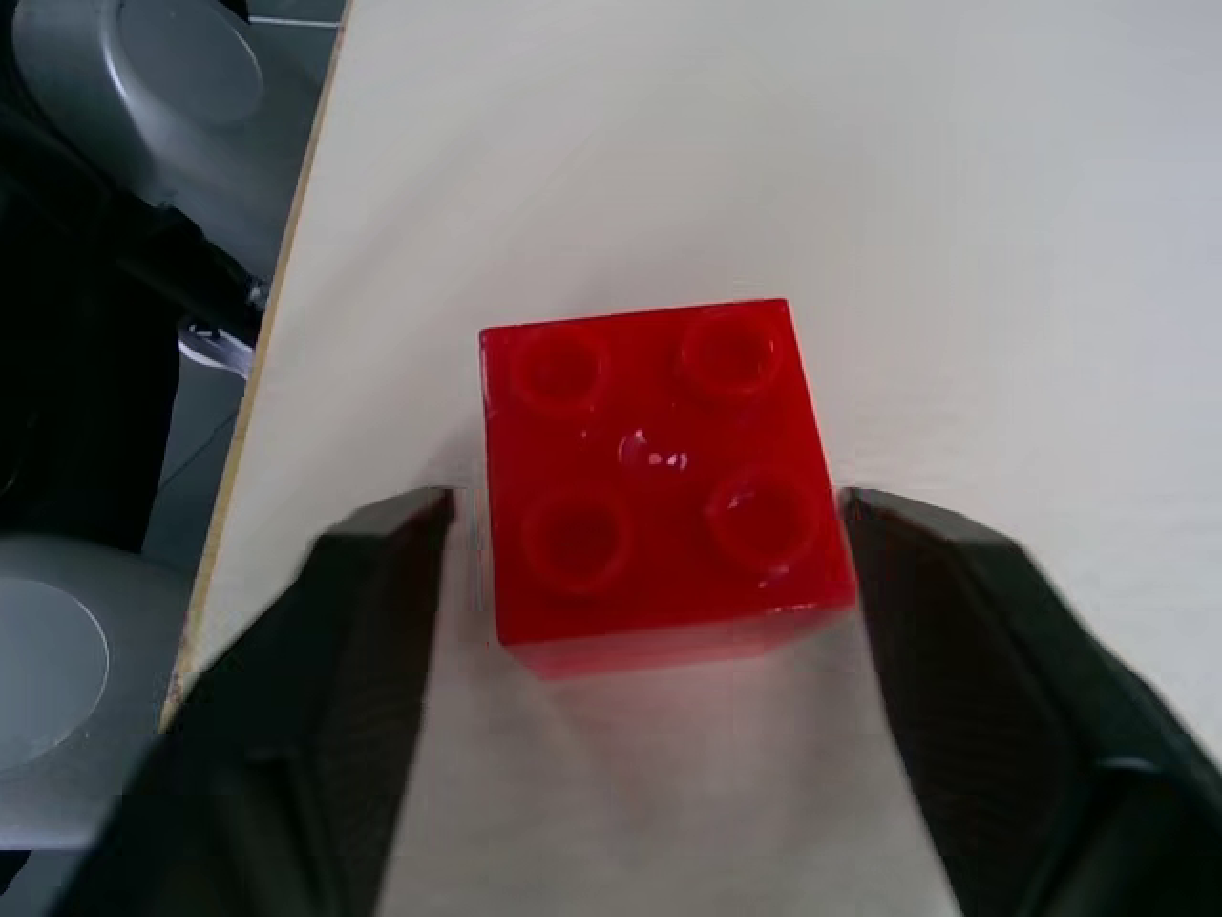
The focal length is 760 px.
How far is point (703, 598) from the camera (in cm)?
7.2
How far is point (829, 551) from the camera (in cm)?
7.1
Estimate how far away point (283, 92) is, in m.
0.32
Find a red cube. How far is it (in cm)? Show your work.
Location: (659, 476)
Edge pixels: (490, 506), (828, 468)
Apparent span = sqrt((828 - 490)^2 + (506 - 468)^2) = 340 px
Actual span ≈ 3.4 cm
Distance = focal length * actual span / apparent span = 760 * 3.4 / 340 = 7.6 cm
